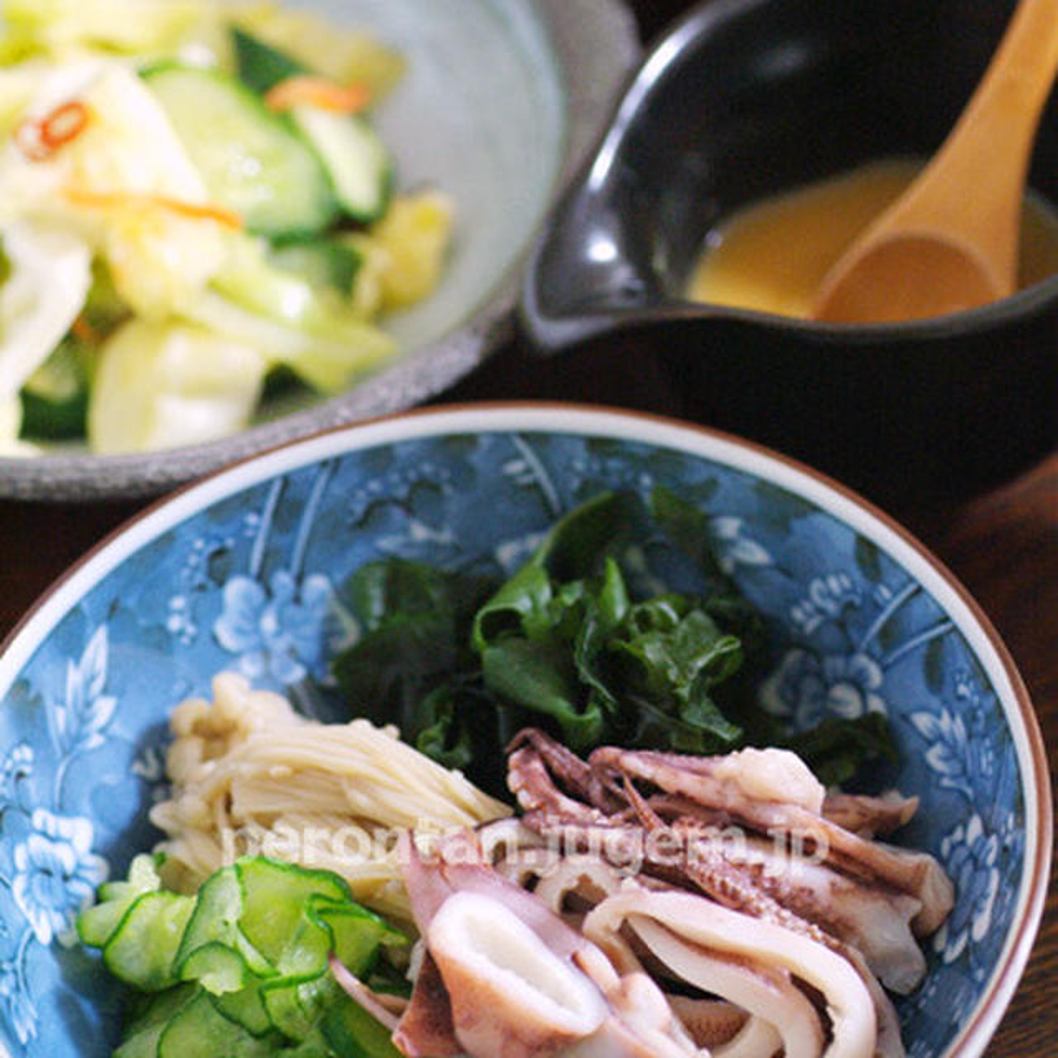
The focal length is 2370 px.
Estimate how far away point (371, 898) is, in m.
0.31
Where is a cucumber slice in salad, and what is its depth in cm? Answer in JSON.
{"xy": [245, 152], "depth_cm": 41.7}
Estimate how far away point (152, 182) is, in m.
0.40
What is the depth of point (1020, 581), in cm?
36.1
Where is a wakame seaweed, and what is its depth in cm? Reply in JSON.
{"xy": [577, 648], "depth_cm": 32.1}
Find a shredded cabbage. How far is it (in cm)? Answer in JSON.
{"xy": [171, 387], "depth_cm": 39.3}
